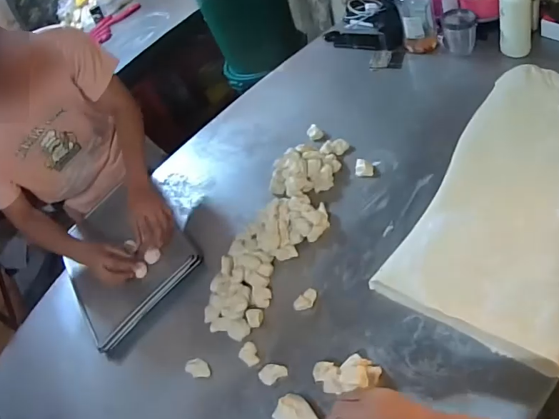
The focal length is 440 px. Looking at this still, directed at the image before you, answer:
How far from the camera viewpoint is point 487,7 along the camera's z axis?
3.666 ft

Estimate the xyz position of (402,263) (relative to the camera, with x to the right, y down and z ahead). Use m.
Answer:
(0.232, 0.103, 0.808)

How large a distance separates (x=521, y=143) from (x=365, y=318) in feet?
1.67

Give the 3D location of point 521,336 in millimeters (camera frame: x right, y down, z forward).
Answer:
(399, 222, 640)

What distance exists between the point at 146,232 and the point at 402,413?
758 millimetres

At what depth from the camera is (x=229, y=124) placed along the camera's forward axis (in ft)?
4.44

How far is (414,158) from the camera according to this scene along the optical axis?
3.244 ft

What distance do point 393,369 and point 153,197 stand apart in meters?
0.67

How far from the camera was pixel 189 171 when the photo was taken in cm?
126.4

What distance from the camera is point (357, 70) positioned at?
1.29 meters

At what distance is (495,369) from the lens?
638 millimetres

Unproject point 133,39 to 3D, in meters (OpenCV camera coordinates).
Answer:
(-0.884, -0.929, 2.278)

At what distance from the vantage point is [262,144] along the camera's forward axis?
3.957 ft

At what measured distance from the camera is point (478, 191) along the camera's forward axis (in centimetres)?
80.9

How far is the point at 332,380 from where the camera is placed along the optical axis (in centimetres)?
70.9
